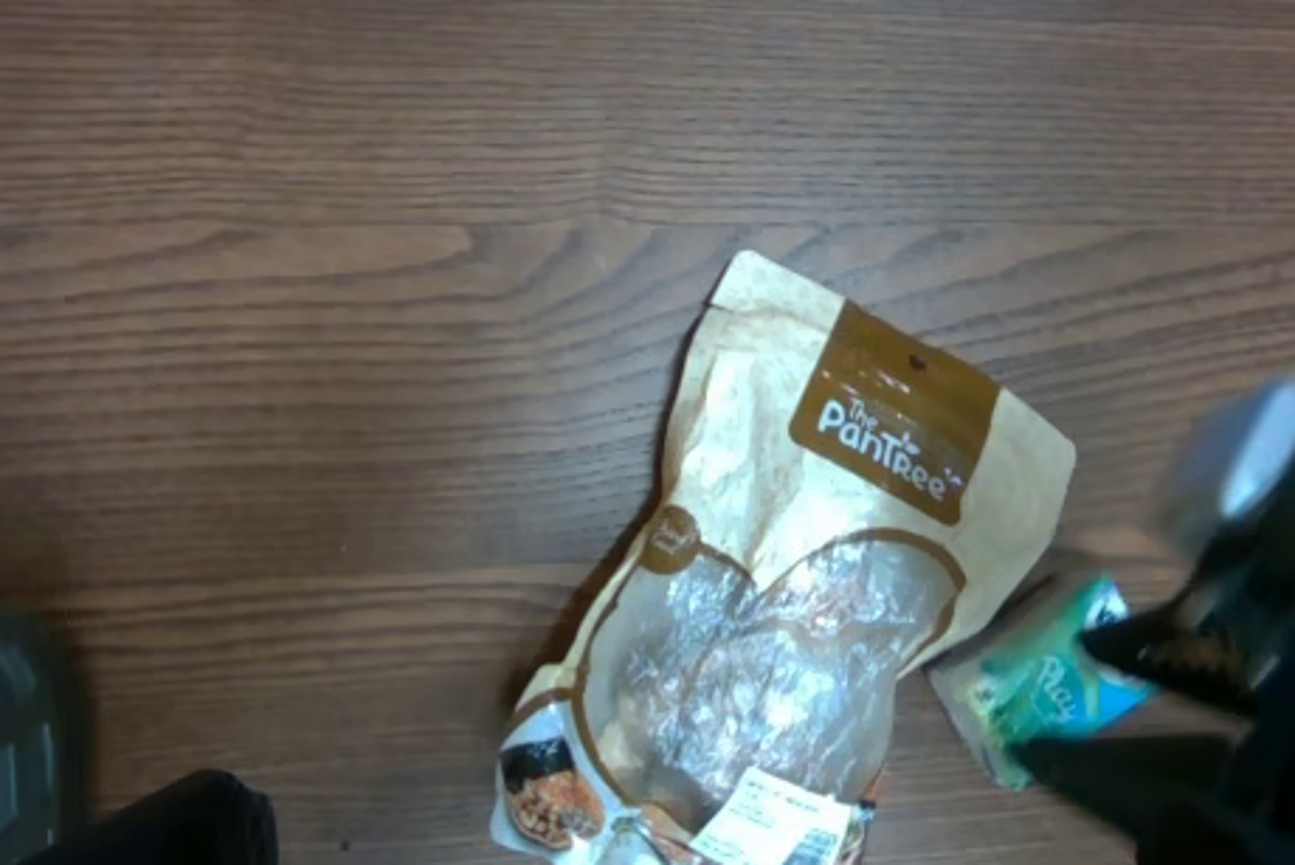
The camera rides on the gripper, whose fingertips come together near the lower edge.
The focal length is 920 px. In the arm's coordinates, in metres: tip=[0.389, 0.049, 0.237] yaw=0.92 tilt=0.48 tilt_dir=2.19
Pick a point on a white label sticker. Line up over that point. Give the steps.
White label sticker: at (772, 838)
Going straight down, the gripper lands at: (597, 599)
Gap right in the image: about 0.059 m
Gap up in the image: about -0.081 m
Image right, in the arm's axes = (cos(yaw), sin(yaw)) = (cos(0.92), sin(0.92)) = (0.606, 0.796)
Image up, in the arm's axes = (-sin(yaw), cos(yaw)) = (-0.796, 0.606)
Move = gap right * image right + gap up * image up = 0.059 * (0.606, 0.796) + (-0.081) * (-0.796, 0.606) = (0.100, -0.002) m
Goal = tip + move = (0.389, 0.049) + (0.100, -0.002) = (0.489, 0.047) m
Length of the move = sqrt(0.100^2 + (-0.002)^2) = 0.100 m
Lined up already (within 0.02 m)? 0.100 >= 0.02, so no
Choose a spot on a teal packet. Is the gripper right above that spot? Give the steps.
Teal packet: at (1023, 688)
Going straight down, the gripper lands at: (597, 599)
Gap right in the image: about 0.153 m
Gap up in the image: about -0.032 m
Image right, in the arm's axes = (cos(yaw), sin(yaw)) = (cos(0.92), sin(0.92)) = (0.606, 0.796)
Image up, in the arm's axes = (-sin(yaw), cos(yaw)) = (-0.796, 0.606)
Move = gap right * image right + gap up * image up = 0.153 * (0.606, 0.796) + (-0.032) * (-0.796, 0.606) = (0.118, 0.102) m
Goal = tip + move = (0.389, 0.049) + (0.118, 0.102) = (0.507, 0.151) m
Length of the move = sqrt(0.118^2 + 0.102^2) = 0.156 m
Lined up (within 0.02 m)? 0.156 >= 0.02, so no
